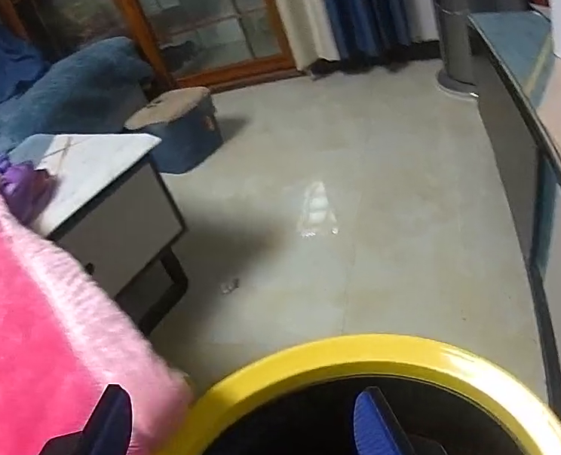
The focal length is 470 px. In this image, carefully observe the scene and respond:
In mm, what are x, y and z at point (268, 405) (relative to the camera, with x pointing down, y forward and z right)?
(121, 299, -7)

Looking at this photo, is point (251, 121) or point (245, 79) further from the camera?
point (245, 79)

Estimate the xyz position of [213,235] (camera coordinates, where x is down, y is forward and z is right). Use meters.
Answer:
(0.022, 1.368, -0.200)

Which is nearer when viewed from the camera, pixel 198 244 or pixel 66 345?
pixel 66 345

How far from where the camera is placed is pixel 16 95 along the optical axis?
78.17 inches

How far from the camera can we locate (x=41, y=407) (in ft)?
0.835

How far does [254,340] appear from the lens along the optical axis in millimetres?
1005

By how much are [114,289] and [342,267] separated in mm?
537

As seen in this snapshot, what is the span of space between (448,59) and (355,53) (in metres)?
0.471

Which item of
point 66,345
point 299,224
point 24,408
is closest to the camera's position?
point 24,408

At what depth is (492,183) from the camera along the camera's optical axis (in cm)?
122.1

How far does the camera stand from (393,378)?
286 millimetres

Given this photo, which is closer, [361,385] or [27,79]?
[361,385]

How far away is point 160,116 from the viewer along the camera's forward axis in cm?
164.0

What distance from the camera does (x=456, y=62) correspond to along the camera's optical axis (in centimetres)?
163.0

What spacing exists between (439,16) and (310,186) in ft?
2.874

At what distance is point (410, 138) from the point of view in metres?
1.512

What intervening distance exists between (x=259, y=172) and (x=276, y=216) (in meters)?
0.285

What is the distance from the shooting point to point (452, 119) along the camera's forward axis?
1545mm

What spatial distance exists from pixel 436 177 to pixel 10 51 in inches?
93.75

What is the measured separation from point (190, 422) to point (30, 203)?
738 millimetres

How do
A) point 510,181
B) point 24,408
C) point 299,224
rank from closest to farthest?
point 24,408 → point 510,181 → point 299,224

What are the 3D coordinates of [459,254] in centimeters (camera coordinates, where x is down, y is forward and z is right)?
(5.5, 104.6, 42.7)
